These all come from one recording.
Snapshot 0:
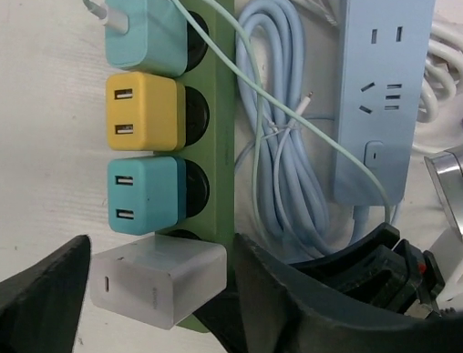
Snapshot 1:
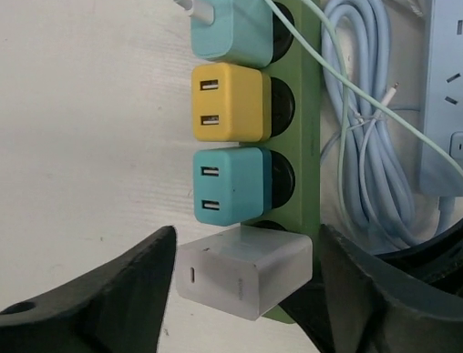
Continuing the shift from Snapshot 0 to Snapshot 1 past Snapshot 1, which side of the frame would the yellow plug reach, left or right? right
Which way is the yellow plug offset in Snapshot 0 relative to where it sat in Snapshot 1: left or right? left
